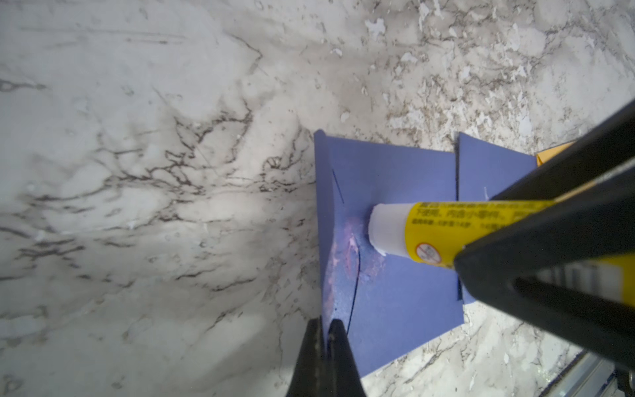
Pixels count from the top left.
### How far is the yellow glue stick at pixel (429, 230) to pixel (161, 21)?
approximately 0.130 meters

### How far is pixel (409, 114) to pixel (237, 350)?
approximately 0.153 meters

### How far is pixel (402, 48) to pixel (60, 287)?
approximately 0.197 meters

